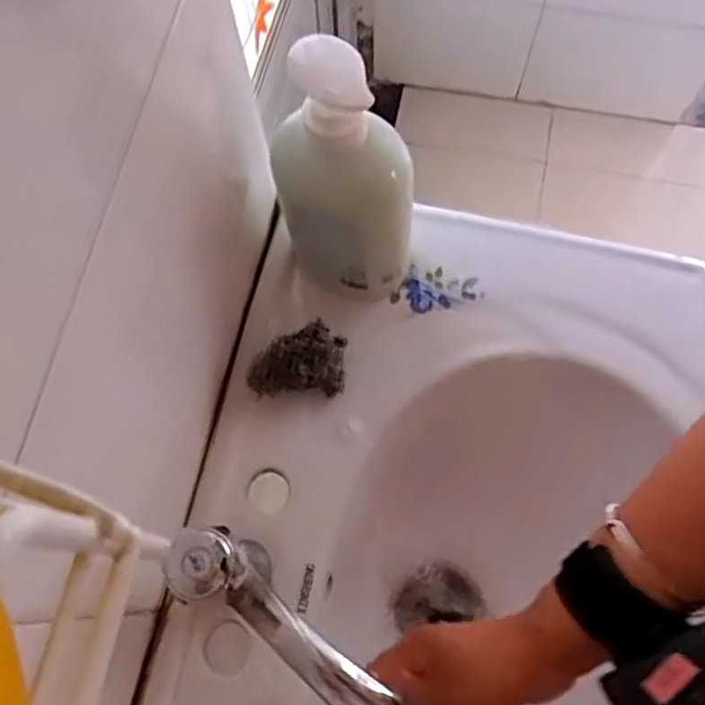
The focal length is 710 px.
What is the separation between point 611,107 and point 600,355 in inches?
41.97

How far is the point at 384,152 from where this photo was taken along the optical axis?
0.423m

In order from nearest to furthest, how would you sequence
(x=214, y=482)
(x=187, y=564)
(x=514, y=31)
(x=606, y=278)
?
(x=187, y=564), (x=214, y=482), (x=606, y=278), (x=514, y=31)

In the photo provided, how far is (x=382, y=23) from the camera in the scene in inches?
53.54

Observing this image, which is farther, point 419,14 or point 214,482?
point 419,14

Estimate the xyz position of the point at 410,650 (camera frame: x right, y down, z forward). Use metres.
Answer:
(0.035, 0.182, 0.432)

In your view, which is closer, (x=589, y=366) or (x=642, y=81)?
(x=589, y=366)

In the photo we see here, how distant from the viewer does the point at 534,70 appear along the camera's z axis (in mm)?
1382

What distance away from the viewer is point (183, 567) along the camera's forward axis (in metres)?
0.352

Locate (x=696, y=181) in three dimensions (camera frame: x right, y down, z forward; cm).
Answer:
(67.0, -33.2, 138.5)

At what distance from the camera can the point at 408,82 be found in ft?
4.836

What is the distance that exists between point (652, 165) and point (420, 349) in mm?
1065

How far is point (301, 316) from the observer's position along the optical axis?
0.551 metres

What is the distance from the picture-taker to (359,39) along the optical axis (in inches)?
55.55

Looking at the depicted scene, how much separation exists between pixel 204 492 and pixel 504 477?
0.744 ft

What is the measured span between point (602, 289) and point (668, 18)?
0.934m

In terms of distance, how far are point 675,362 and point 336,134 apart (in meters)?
0.313

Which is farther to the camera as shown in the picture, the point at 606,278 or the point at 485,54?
the point at 485,54

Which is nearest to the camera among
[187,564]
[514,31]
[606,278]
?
[187,564]

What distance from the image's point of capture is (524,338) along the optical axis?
54.2 cm

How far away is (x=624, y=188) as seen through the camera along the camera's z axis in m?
1.414

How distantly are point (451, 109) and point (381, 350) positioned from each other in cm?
111.4

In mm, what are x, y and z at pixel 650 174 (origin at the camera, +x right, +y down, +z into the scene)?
(584, -349, 1394)
